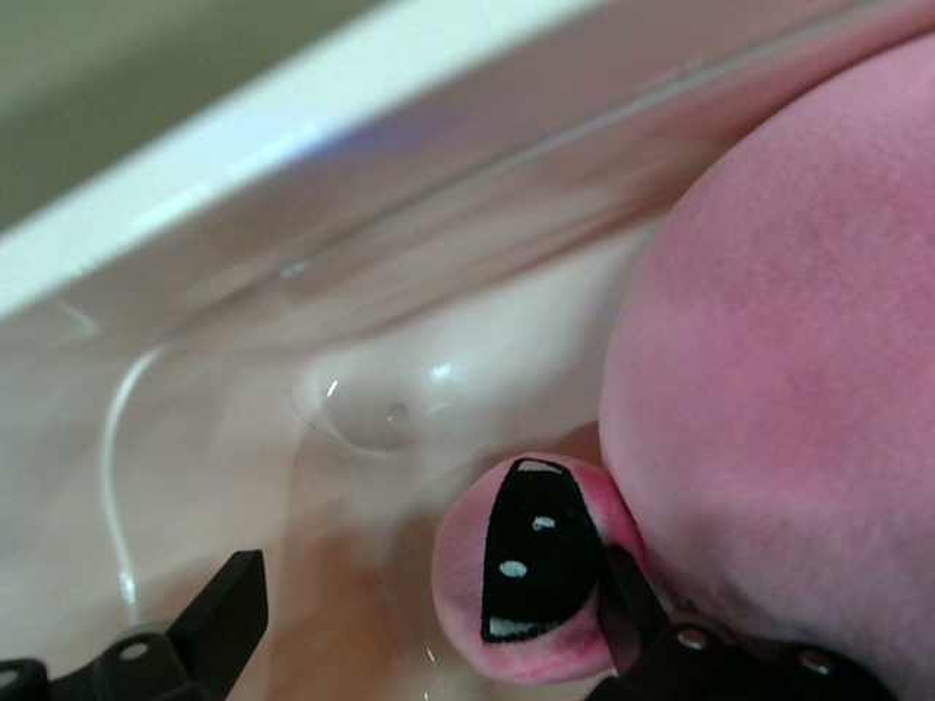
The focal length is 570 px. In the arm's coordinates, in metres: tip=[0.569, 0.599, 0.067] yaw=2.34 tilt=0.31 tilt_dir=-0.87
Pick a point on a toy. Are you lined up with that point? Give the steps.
Toy: pixel (764, 488)
Where the gripper would land: (433, 558)
Gap right in the image ≈ 0.082 m
Gap up in the image ≈ 0.036 m
Image right, in the arm's axes = (cos(yaw), sin(yaw)) = (cos(2.34), sin(2.34)) = (-0.696, 0.718)
Image up, in the arm's axes = (-sin(yaw), cos(yaw)) = (-0.718, -0.696)
Move = gap right × image right + gap up × image up = 0.082 × (-0.696, 0.718) + 0.036 × (-0.718, -0.696) = (-0.083, 0.034) m
New position = tip + move = (0.569, 0.599) + (-0.083, 0.034) = (0.486, 0.633) m
Length of the move = √((-0.083)² + 0.034²) = 0.090 m
Lined up (within 0.02 m)? 0.090 ≥ 0.02, so no
